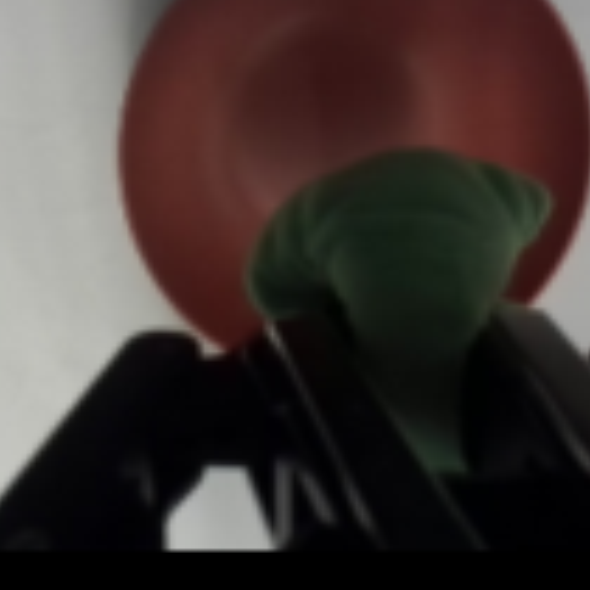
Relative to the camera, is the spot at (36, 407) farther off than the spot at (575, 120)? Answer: yes
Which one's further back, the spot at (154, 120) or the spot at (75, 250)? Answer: the spot at (75, 250)
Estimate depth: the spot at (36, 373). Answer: 32.2 cm
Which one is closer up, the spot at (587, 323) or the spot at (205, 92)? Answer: the spot at (205, 92)
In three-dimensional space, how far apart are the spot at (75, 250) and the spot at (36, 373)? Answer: 6.3 cm
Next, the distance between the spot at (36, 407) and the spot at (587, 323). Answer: 26.6 cm
